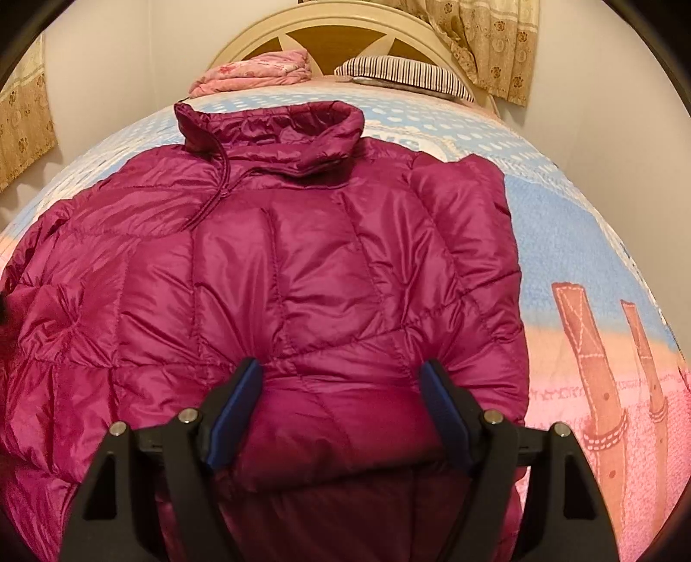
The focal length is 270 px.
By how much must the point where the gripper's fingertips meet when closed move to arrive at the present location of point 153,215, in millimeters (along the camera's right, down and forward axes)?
(-138, -96, 28)

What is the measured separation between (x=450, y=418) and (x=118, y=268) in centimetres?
18.0

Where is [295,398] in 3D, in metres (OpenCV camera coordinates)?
(-0.016, 0.040, 0.096)

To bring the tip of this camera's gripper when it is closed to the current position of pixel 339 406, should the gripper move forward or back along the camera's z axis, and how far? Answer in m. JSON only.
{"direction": "back", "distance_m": 0.035}

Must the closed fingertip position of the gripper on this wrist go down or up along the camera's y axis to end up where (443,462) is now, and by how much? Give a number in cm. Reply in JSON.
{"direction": "down", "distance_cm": 2.7}

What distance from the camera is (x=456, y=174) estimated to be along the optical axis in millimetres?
154

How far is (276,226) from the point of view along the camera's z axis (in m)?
0.14

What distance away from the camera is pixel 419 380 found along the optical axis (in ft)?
0.32

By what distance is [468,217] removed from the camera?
5.28 inches

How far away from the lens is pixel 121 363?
0.286 ft

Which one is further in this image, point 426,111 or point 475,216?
point 426,111

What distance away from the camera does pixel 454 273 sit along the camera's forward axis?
119mm

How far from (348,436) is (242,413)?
0.04 metres

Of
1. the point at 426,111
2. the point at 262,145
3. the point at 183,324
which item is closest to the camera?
the point at 183,324

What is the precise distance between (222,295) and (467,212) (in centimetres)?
13.7

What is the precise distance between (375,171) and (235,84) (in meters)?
1.15

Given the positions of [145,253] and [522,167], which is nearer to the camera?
[145,253]

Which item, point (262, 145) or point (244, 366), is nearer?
point (244, 366)

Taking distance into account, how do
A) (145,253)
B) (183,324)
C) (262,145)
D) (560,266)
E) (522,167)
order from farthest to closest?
(522,167)
(262,145)
(560,266)
(145,253)
(183,324)

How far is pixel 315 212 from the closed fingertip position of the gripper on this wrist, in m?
0.09

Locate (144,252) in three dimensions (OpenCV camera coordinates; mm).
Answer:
(-114, -25, 126)

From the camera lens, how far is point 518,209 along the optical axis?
229 millimetres

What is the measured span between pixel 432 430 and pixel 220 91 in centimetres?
134.7

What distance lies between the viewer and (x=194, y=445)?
0.186 ft

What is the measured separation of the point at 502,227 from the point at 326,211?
0.345ft

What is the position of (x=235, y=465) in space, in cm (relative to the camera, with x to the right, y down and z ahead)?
(-3.4, 5.7, 7.0)

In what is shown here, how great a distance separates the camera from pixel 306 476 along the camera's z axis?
0.240 feet
